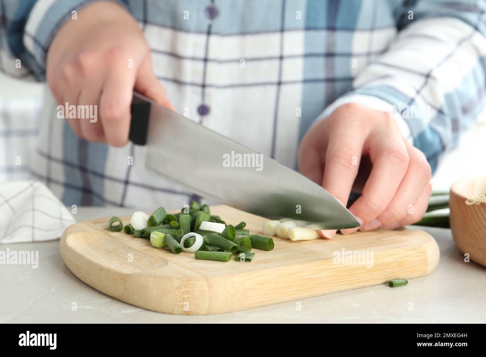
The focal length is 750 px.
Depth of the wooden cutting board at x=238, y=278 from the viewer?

approx. 54.7 centimetres

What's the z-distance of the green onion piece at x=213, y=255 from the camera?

approx. 58.4 centimetres

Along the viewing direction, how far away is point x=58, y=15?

approx. 79.0 centimetres

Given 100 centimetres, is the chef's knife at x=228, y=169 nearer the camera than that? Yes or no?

yes

